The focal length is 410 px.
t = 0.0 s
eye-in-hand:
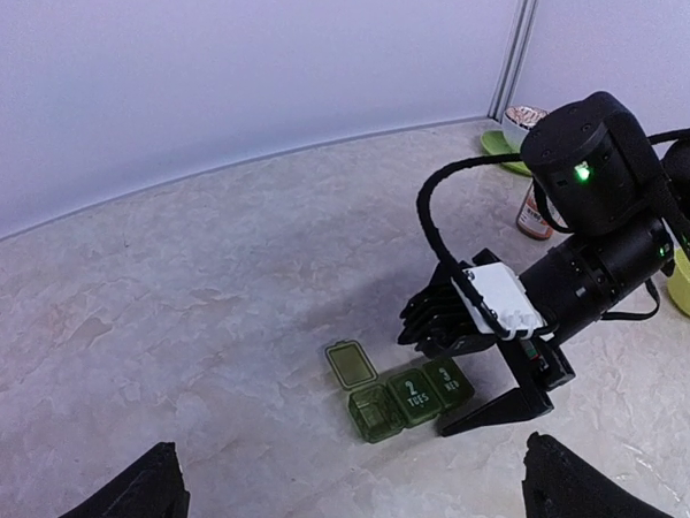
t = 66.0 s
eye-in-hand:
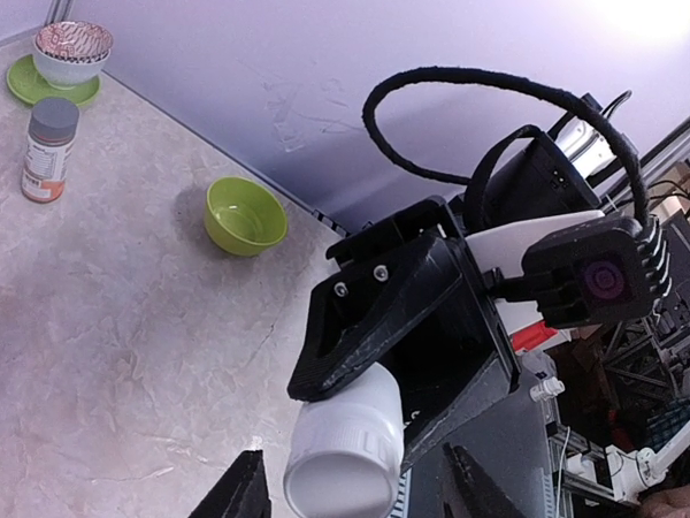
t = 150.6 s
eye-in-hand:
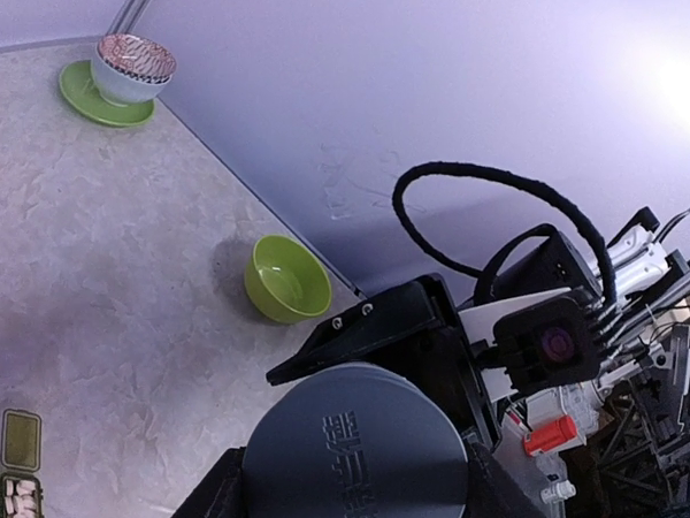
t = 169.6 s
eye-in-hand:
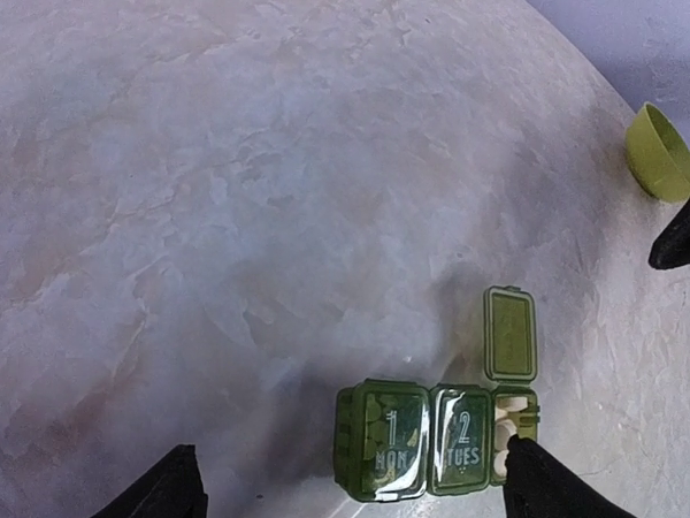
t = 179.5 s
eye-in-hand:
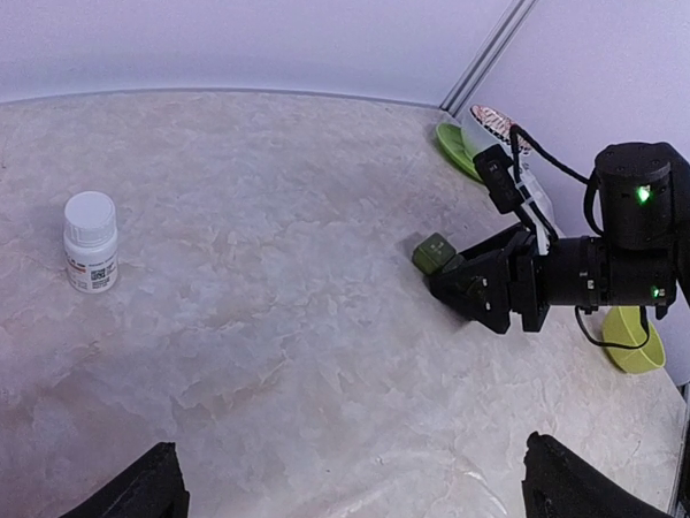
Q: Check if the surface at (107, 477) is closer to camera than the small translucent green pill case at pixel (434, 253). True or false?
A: True
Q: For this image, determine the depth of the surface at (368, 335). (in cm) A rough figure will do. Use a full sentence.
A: The camera depth at the surface at (368, 335) is 30 centimeters.
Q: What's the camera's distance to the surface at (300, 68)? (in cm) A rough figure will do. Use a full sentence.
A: As far as I can tell, the surface at (300, 68) is 52 centimeters from the camera.
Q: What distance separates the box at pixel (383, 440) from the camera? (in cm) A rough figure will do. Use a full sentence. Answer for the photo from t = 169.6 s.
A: The box at pixel (383, 440) appears at a camera distance of 12 centimeters.
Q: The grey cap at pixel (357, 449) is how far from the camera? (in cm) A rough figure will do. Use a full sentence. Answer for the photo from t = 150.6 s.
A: In camera coordinates, the grey cap at pixel (357, 449) has a depth of 8 centimeters.
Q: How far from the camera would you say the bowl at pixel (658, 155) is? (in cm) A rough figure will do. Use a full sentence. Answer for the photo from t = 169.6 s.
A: The bowl at pixel (658, 155) is at a depth of 29 centimeters.
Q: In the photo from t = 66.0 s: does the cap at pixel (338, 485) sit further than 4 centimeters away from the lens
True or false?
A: True
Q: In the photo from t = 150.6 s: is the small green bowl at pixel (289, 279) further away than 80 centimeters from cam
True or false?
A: False
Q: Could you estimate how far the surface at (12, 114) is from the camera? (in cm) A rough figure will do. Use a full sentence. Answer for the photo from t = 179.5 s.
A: The surface at (12, 114) is at a depth of 27 centimeters.
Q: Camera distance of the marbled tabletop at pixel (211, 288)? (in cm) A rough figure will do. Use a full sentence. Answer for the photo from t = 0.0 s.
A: The marbled tabletop at pixel (211, 288) has a depth from the camera of 36 centimeters.
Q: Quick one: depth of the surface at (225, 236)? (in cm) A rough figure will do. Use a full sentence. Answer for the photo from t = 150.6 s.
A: The range from the camera to the surface at (225, 236) is 50 centimeters.
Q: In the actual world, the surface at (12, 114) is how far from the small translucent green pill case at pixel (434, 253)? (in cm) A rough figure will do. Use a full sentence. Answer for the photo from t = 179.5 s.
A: The Euclidean distance from the surface at (12, 114) to the small translucent green pill case at pixel (434, 253) measures 42 centimeters.
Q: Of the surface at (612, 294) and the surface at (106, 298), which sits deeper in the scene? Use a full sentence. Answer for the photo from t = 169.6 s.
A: Comparing how far the surface at (612, 294) and the surface at (106, 298) are from the camera, the farther is the surface at (612, 294).
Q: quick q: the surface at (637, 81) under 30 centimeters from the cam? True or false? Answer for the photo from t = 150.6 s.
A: False
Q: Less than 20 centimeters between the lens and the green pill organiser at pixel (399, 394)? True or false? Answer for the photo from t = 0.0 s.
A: False
